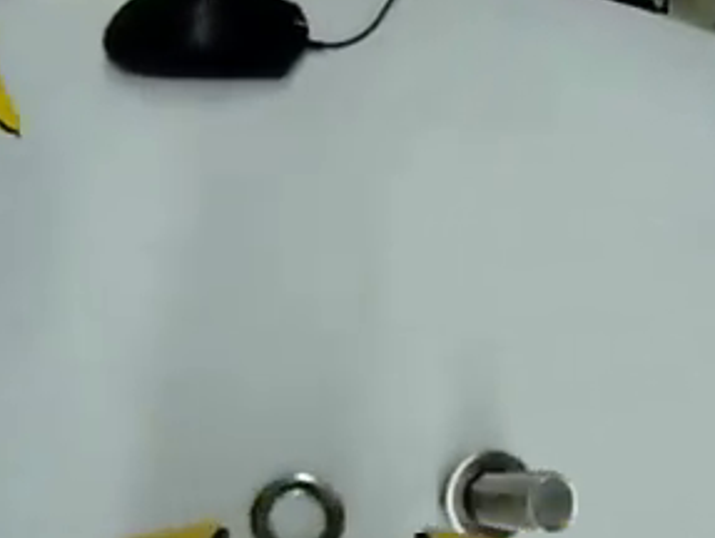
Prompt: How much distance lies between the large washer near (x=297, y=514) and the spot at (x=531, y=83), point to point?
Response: 249 mm

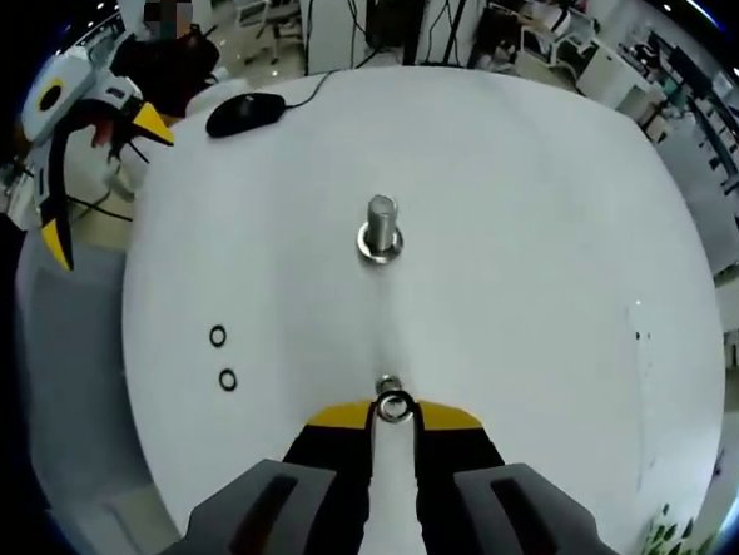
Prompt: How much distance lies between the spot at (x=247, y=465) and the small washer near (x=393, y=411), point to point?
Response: 148 mm

